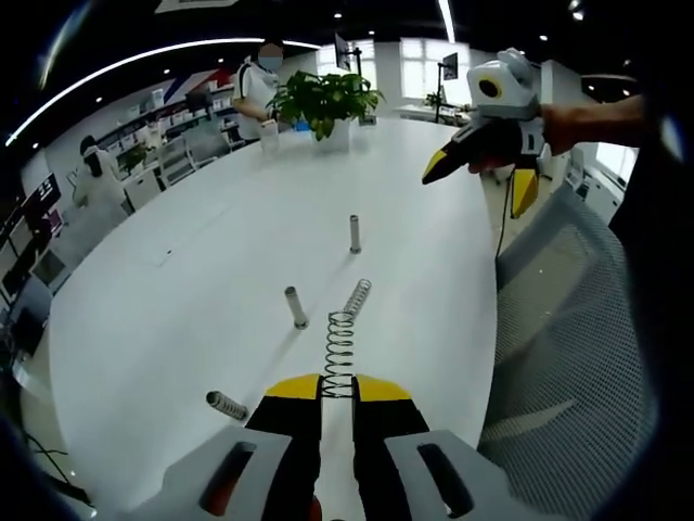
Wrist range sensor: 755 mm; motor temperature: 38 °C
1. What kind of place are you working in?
An open-plan office
2. Find the distance between pixel <509, 319> and the camera. Answer in a sentence.
Measured from the camera, pixel <509, 319> is 0.265 m away.
3. How far do you reckon pixel <282, 331> is from the spot at <295, 307>? Answer in a sentence.
Measured in 3D, the distance from pixel <282, 331> to the spot at <295, 307> is 0.043 m.
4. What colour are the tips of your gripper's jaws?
Yellow and black
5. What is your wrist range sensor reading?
The wrist range sensor reads 755 mm.
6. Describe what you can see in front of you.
A gripper with two jaws is holding a coil spring over a large table, with another spring and a few small metal cylindrical parts nearby. A leafy potted plant stands at the far end, and a hand on the right holds a second gripper. Behind the table are people, desks and bright windows.
